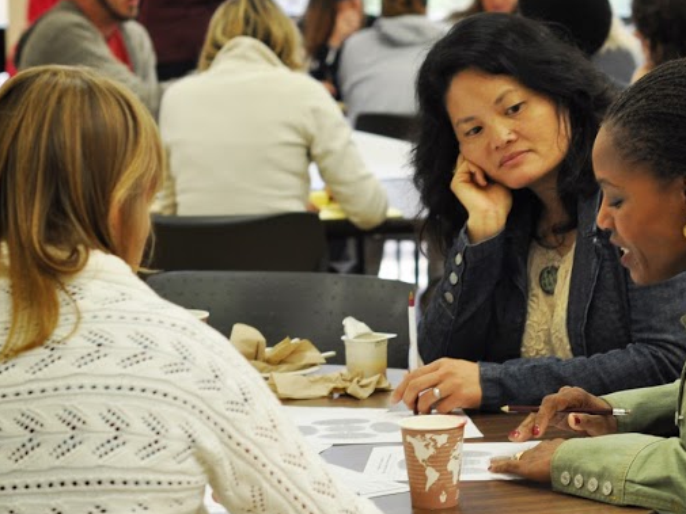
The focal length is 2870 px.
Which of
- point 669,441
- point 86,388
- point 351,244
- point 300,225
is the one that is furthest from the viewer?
point 351,244

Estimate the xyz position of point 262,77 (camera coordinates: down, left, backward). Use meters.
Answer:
(-0.47, 0.21, -7.57)

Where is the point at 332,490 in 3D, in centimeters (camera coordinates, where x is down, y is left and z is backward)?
(22, 1, -265)

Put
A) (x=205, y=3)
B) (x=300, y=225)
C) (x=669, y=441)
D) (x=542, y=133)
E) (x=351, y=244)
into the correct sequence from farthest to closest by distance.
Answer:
1. (x=351, y=244)
2. (x=205, y=3)
3. (x=300, y=225)
4. (x=542, y=133)
5. (x=669, y=441)

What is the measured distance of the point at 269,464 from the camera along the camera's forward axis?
101 inches

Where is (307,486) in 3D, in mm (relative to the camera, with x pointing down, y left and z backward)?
(209, 32, -2605)

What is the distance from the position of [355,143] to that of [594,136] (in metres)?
3.92

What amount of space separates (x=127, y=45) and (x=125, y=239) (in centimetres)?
693

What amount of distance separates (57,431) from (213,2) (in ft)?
27.2

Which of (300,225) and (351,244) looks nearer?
(300,225)

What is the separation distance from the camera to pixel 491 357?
15.6 ft

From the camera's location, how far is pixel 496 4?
11.6 metres

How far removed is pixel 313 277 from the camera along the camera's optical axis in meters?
5.35

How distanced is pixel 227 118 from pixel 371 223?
69cm

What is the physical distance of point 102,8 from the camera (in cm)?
900

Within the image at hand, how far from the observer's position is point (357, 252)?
10.4 metres

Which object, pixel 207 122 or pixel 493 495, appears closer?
pixel 493 495

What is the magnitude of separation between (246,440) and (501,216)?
2.18m

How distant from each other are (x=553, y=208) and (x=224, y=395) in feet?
7.30

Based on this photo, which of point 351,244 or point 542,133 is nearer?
point 542,133

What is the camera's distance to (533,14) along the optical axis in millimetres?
7586

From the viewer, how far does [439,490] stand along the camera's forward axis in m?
3.18

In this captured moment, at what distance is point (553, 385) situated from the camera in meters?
4.26
